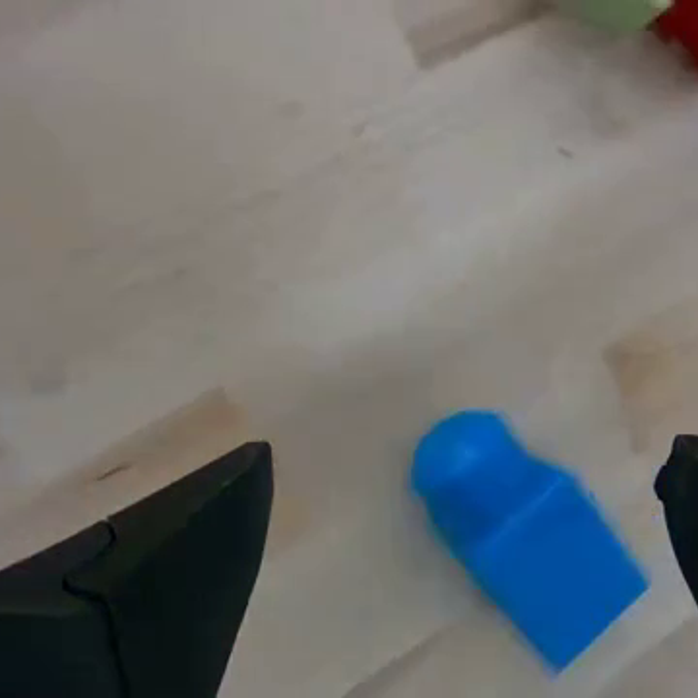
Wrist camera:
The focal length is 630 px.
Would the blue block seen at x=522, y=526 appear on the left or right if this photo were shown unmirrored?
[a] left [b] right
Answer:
b
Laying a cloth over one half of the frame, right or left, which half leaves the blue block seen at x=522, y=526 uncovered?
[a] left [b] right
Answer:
a
